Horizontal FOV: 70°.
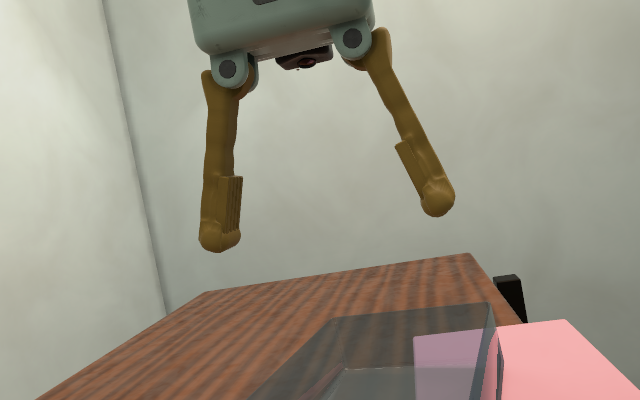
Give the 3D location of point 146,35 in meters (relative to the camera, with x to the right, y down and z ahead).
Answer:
(-0.709, -0.672, 1.874)

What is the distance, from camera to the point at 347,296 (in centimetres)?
122.4

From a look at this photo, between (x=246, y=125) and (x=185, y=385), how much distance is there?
1.183 m

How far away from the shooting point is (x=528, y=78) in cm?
162.6

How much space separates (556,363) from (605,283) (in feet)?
3.996

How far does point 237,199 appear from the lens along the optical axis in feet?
0.820

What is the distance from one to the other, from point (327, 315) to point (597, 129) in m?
1.196

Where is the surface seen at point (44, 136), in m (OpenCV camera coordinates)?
(-0.877, -0.202, 1.460)

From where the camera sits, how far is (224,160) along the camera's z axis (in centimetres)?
24.0

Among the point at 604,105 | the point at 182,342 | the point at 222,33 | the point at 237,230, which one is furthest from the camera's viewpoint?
the point at 604,105

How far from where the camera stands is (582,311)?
1.652 meters

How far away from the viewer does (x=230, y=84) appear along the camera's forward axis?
23.1cm

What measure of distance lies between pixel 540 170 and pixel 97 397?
1.514 meters

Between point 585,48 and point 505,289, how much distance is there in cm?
89.6

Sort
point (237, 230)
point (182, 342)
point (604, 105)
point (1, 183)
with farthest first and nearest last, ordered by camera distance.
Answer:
1. point (604, 105)
2. point (1, 183)
3. point (182, 342)
4. point (237, 230)

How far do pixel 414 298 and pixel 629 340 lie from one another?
1062 mm

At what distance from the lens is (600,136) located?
5.244 feet

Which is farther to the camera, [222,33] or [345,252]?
[345,252]

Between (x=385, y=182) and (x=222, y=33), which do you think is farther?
(x=385, y=182)

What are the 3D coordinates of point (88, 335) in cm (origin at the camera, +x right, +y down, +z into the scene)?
(-75.3, 44.1, 149.4)

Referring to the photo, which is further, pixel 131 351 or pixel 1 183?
pixel 1 183

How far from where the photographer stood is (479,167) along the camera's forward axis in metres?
1.679

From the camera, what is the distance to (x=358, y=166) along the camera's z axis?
1.758 m
